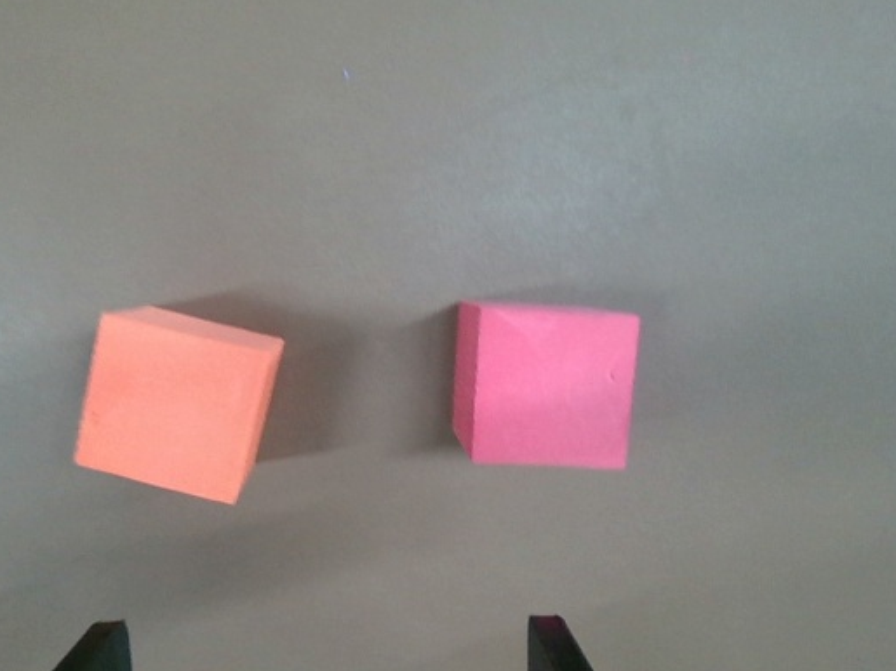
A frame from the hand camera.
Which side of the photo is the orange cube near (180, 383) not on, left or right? right
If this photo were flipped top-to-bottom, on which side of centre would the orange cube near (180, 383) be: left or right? left
